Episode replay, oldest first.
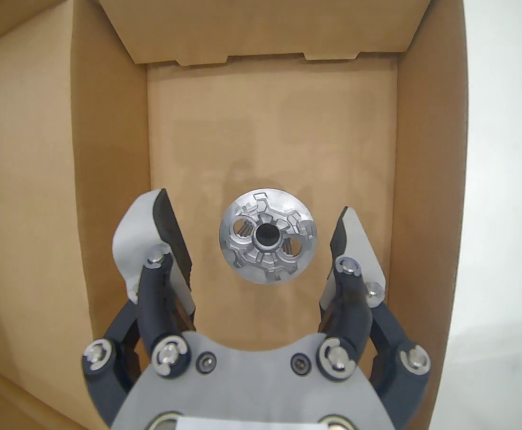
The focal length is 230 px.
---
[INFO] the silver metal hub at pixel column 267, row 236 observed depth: 138 mm
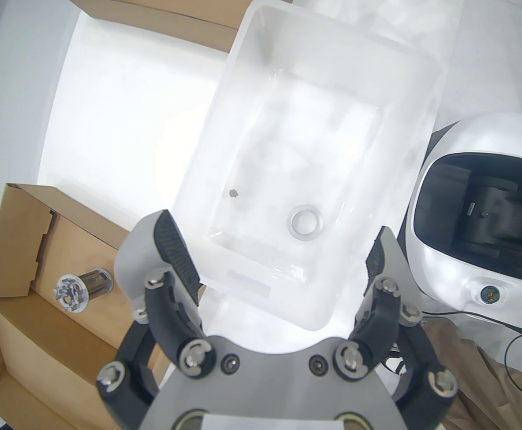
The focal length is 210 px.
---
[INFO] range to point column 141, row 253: 88 mm
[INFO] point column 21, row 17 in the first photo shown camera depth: 112 mm
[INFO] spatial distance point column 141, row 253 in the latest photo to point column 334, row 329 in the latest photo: 318 mm
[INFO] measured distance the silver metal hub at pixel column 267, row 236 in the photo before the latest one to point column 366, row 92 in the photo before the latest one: 130 mm
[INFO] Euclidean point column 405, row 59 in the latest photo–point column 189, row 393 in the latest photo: 288 mm
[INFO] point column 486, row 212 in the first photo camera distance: 182 mm
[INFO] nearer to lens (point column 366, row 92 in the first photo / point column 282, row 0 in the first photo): point column 282, row 0 in the first photo
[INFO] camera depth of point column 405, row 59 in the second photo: 192 mm
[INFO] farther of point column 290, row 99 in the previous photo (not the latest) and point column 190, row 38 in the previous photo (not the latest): point column 290, row 99 in the previous photo (not the latest)
